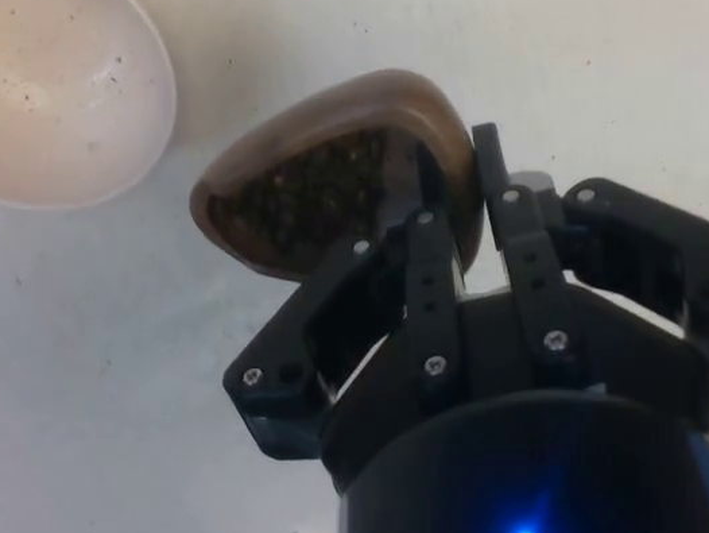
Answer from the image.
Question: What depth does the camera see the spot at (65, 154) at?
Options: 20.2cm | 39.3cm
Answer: 39.3cm

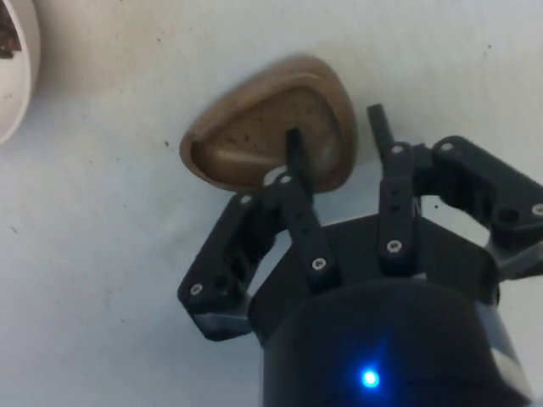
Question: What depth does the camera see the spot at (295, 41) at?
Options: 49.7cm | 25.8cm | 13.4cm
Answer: 25.8cm

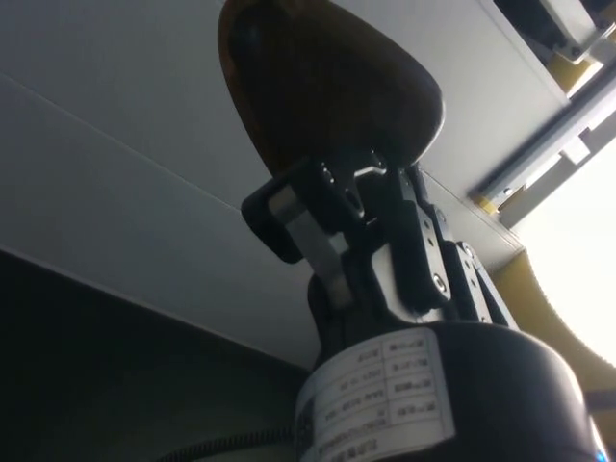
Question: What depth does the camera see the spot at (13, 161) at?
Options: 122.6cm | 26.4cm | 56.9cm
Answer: 122.6cm

